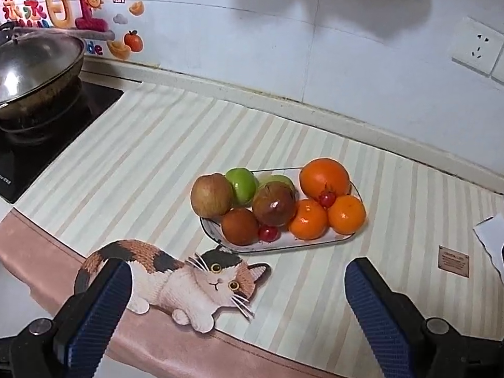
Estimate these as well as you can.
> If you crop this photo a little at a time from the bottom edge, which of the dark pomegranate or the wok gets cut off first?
the dark pomegranate
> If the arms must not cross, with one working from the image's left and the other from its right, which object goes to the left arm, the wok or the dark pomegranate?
the wok
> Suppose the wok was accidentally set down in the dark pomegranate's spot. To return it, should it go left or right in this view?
left
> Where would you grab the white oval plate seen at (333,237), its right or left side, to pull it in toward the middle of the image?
left
